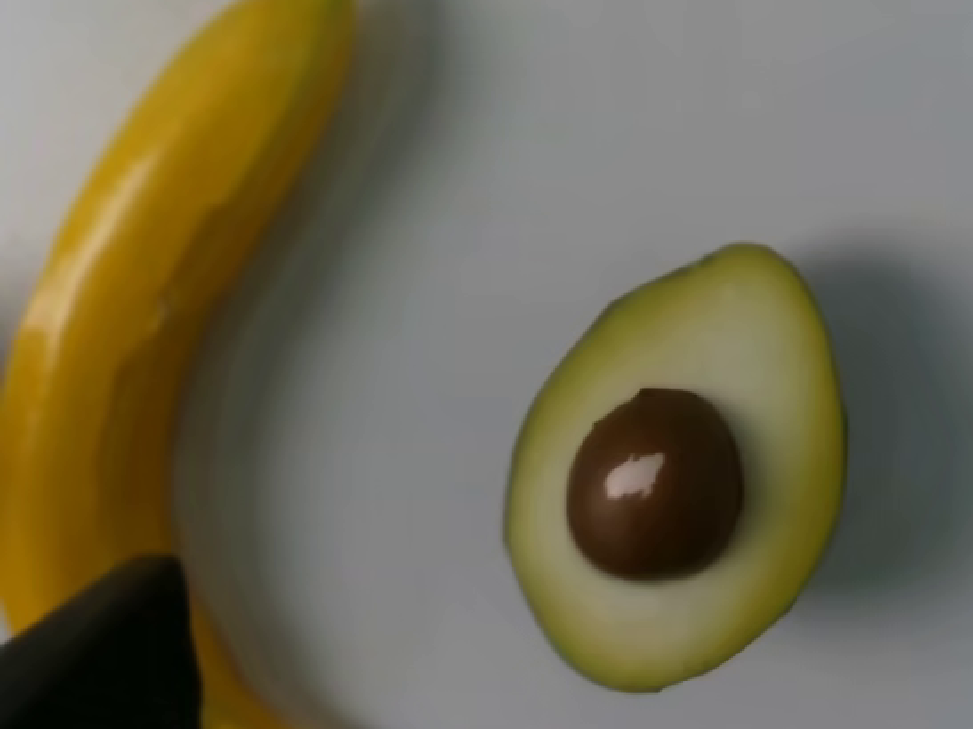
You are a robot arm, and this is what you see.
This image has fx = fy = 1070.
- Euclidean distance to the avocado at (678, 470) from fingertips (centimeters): 8
